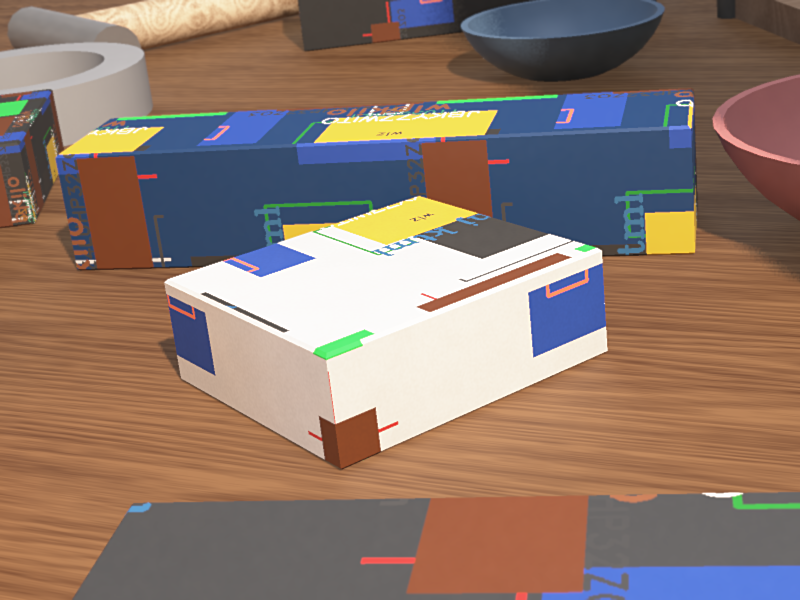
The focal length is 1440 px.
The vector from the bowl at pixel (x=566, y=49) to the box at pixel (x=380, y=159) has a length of 198 mm.
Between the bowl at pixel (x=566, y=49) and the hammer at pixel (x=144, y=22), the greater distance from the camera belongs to the hammer.
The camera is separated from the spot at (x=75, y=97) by 600 mm.
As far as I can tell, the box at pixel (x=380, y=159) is 417 mm from the camera.
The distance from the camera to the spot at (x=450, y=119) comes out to 428 mm.
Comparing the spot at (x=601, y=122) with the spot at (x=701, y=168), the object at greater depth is the spot at (x=701, y=168).
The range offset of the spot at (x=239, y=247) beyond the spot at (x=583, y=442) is 126 mm.
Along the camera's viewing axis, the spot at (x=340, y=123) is 438 mm out.
